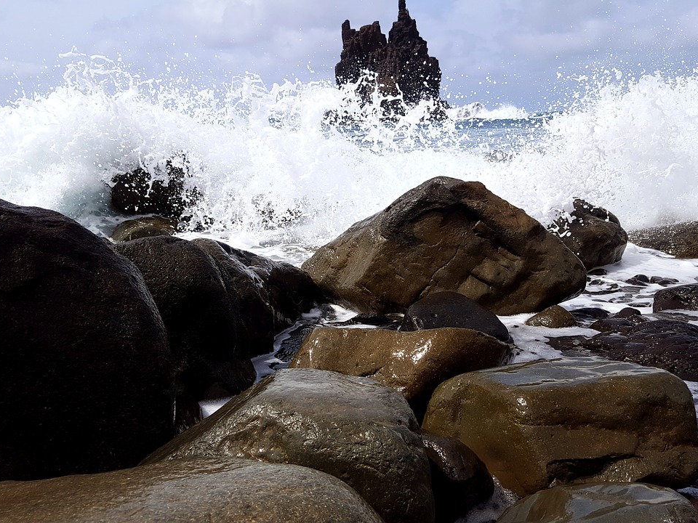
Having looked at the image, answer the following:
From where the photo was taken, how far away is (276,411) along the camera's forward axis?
8.30 ft

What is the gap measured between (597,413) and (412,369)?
1020 mm

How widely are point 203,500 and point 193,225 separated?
340 inches

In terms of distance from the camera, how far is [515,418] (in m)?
2.88

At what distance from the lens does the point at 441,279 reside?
5.69 meters

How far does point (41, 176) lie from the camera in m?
10.6

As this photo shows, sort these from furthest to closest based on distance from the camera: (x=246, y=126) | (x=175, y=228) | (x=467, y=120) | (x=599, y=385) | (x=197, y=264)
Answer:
1. (x=467, y=120)
2. (x=246, y=126)
3. (x=175, y=228)
4. (x=197, y=264)
5. (x=599, y=385)

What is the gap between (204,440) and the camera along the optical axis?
2.53 m

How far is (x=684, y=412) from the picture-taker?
2.89 m

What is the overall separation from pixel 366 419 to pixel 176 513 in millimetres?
967

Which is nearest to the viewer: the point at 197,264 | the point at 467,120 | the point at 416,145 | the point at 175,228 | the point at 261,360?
the point at 197,264

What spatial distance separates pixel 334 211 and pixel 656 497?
25.5 ft

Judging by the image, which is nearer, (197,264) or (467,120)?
(197,264)

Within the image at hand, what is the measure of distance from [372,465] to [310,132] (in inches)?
381

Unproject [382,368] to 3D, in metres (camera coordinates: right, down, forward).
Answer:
(0.18, 0.57, 3.66)

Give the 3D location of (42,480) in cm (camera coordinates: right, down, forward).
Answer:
(-87, 62, 197)

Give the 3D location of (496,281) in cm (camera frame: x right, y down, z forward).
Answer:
(122, 17, 568)

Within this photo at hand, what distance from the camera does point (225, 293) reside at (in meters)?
3.93

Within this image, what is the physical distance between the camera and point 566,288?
226 inches

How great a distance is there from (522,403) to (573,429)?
230 millimetres

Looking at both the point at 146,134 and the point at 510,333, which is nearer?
the point at 510,333

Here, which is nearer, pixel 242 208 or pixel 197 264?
pixel 197 264

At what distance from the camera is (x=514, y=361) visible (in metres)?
4.36
